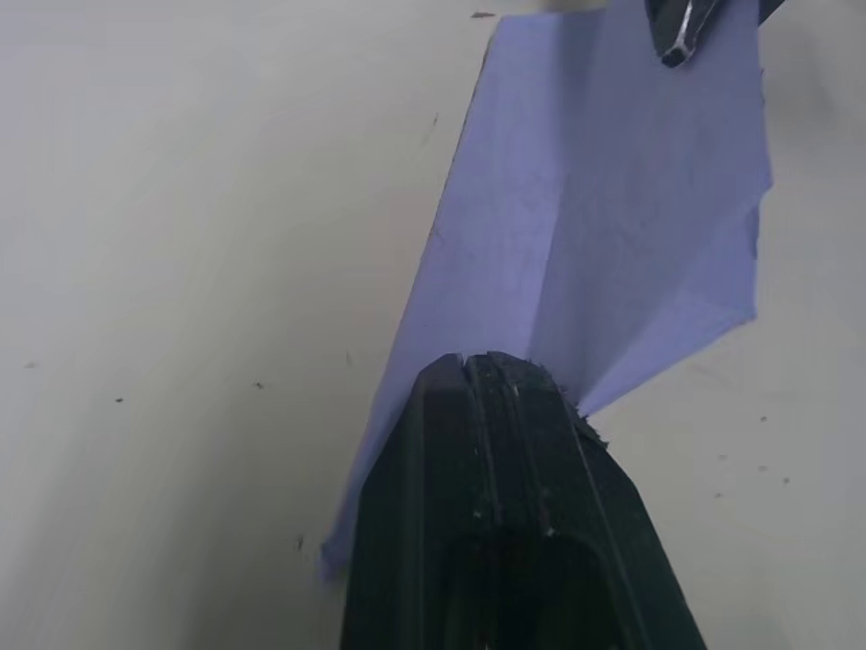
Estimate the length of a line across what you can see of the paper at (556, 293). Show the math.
Physical size ≈ 5.9 cm
Endpoints: (425, 249), (706, 343)
Apparent size = √((706 - 425)² + (343 - 249)²) = 296 px
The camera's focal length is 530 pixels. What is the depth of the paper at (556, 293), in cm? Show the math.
Depth = focal length · physical size / apparent size = 530 · 5.9 / 296 = 10.6 cm
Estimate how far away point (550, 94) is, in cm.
13.4
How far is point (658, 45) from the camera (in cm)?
10.1
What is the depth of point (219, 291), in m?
0.114
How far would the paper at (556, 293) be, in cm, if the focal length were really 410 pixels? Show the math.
Depth = focal length · physical size / apparent size = 410 · 5.9 / 296 = 8.2 cm
